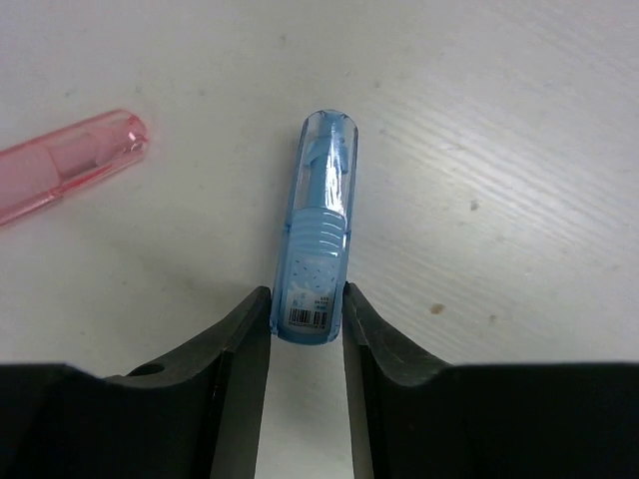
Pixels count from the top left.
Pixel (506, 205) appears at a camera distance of 167 mm.
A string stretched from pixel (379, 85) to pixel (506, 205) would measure 74 mm.
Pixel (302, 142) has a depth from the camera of 151 mm.
